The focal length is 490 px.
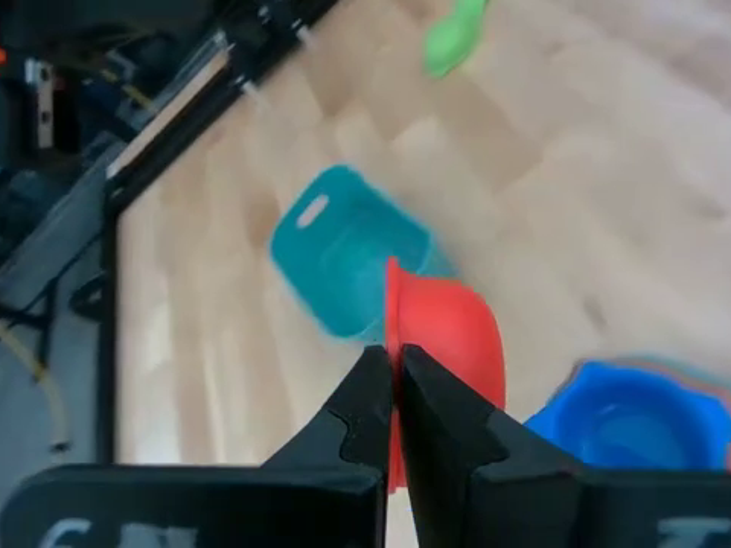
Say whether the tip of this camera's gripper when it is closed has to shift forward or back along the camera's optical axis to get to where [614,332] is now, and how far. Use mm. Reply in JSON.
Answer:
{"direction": "forward", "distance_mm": 190}

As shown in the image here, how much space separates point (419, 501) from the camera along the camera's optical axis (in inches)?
3.29

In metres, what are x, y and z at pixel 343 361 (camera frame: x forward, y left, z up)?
(0.406, 0.019, -0.072)

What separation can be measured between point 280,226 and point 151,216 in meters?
0.389

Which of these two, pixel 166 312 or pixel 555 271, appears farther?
pixel 166 312

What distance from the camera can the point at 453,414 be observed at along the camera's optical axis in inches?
2.88

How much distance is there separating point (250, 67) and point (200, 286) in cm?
33.2

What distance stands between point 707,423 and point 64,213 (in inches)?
167.07

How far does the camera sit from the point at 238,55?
698mm

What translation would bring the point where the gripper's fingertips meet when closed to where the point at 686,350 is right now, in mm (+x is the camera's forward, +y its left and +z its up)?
(165, -170, -22)

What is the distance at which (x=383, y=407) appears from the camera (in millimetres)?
75

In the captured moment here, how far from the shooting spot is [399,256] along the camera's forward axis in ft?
1.367

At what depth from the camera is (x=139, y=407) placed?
1.782ft

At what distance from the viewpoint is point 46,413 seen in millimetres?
2521

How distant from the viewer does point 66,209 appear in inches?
143.63

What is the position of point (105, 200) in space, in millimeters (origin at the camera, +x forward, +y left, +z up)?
(815, 441, 125)

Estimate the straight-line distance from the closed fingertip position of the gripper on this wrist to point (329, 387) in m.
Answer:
0.305

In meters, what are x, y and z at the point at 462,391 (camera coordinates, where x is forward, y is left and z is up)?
(0.082, -0.016, -0.019)

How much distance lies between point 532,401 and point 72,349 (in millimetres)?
2944

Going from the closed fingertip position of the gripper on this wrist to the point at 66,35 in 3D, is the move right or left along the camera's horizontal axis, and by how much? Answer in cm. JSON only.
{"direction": "left", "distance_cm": 13.7}

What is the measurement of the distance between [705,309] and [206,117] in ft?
2.224

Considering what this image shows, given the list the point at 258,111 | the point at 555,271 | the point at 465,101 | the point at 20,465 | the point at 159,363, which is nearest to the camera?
the point at 555,271

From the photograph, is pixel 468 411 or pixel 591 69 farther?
pixel 591 69

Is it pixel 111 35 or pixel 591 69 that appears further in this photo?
pixel 591 69

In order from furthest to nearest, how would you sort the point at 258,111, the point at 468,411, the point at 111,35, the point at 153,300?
the point at 258,111 → the point at 153,300 → the point at 111,35 → the point at 468,411

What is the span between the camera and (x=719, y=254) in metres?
0.286

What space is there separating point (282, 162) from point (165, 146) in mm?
295
